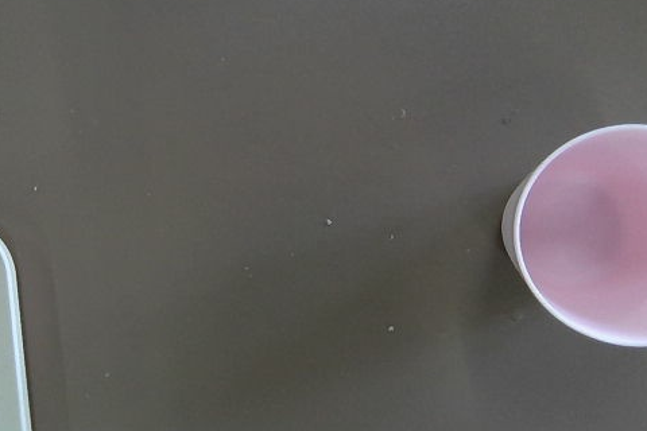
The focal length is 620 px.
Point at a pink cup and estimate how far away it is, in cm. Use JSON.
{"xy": [592, 228], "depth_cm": 28.9}
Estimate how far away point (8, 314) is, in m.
0.347
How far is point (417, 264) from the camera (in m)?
0.305
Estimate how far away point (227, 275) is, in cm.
32.4
